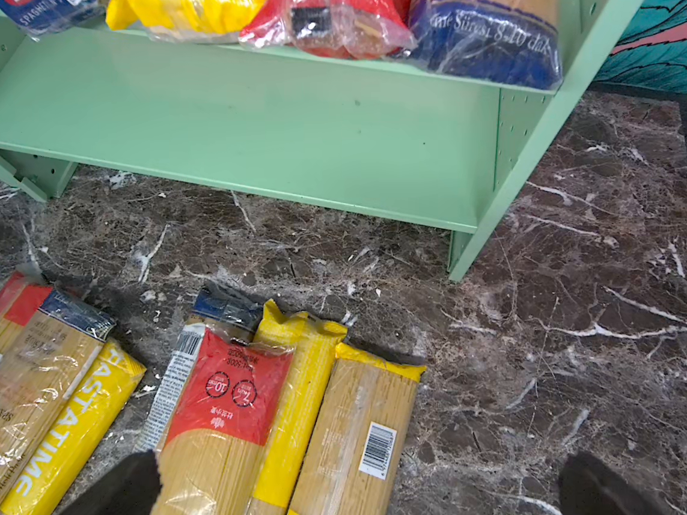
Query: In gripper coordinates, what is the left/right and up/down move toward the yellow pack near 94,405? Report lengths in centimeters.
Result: Left: 24.3 centimeters, then down: 21.0 centimeters.
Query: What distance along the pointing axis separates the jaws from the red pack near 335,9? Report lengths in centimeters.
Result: 12.8 centimeters.
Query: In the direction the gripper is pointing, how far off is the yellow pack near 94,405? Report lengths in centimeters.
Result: 21.7 centimeters.
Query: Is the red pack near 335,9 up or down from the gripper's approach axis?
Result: Up.
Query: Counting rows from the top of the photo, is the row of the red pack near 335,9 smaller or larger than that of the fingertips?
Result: Smaller.
